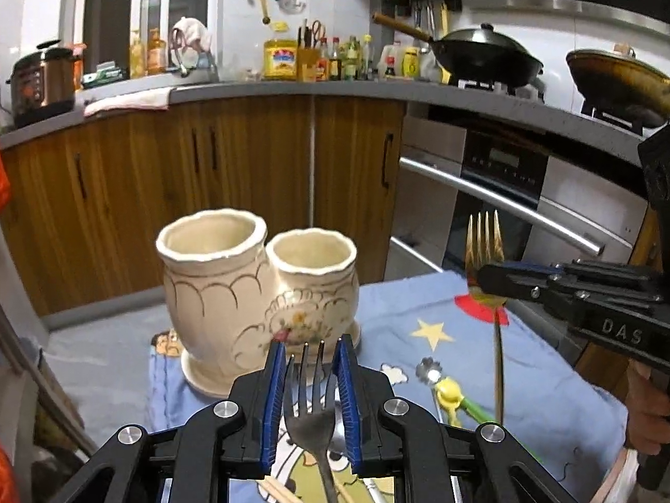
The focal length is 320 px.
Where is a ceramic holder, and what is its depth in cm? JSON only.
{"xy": [254, 300], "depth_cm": 22.8}
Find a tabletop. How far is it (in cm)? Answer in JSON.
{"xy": [570, 394], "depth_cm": 25.3}
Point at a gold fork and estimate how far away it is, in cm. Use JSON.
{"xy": [486, 247], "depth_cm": 17.3}
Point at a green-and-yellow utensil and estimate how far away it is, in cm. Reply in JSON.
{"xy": [451, 394], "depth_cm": 26.8}
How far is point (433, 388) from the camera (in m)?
0.288
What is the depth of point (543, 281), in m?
0.137
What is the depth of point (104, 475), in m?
0.050
